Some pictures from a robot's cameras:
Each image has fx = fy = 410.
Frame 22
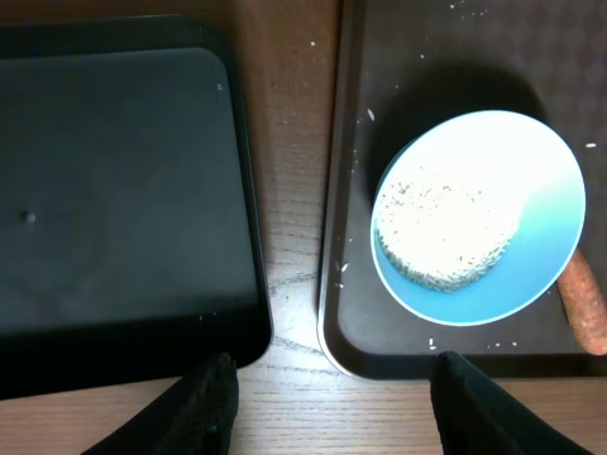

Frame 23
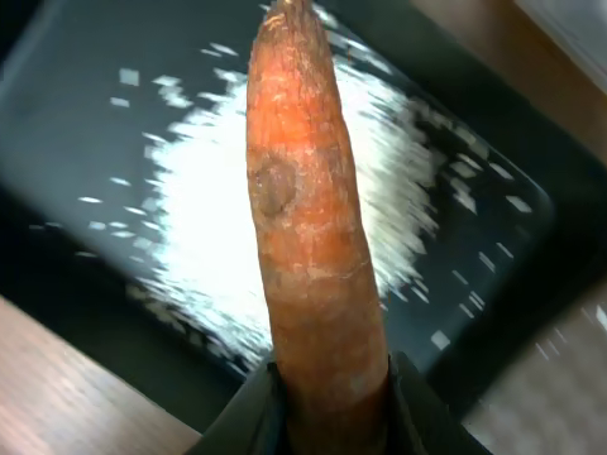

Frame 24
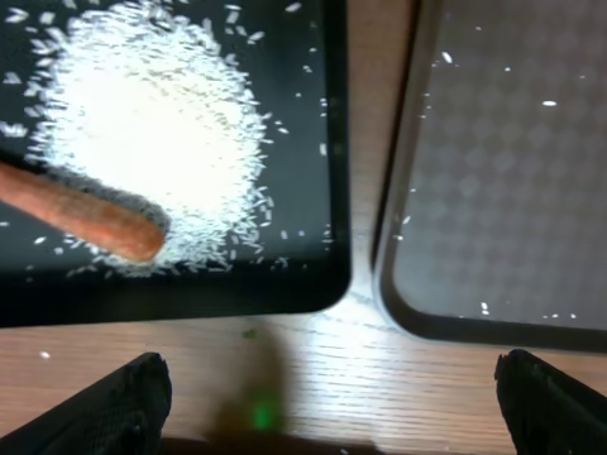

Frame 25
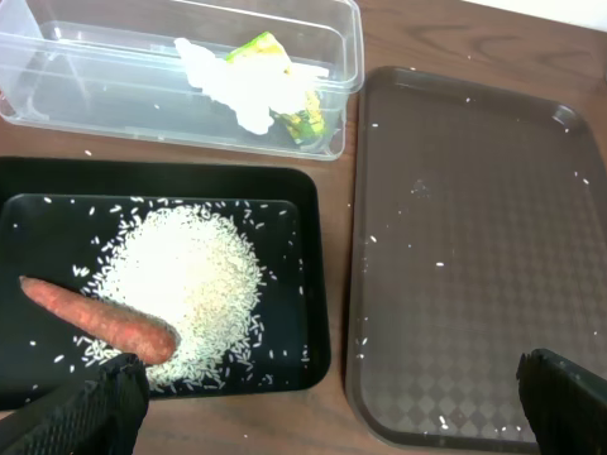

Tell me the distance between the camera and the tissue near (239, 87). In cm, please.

34.7 cm.

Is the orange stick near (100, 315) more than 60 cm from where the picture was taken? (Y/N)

N.

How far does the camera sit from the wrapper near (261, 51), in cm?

42.0 cm.

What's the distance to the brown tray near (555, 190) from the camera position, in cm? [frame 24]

24.9 cm.

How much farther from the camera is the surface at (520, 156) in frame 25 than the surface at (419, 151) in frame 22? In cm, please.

23.1 cm.

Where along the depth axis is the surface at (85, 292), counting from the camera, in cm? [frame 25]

33.3 cm.

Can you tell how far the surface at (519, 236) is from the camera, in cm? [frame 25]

41.3 cm.

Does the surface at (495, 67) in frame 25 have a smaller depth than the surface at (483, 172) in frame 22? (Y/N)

N.

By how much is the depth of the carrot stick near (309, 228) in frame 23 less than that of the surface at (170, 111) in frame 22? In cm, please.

16.1 cm.

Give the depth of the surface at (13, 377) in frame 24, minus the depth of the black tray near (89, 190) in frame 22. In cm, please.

6.3 cm.

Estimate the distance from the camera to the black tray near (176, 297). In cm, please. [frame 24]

25.9 cm.

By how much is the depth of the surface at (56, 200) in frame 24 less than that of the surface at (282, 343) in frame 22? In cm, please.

4.7 cm.

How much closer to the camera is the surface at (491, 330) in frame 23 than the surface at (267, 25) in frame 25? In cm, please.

23.0 cm.

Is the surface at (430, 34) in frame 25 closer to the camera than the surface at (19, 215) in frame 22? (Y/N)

N.

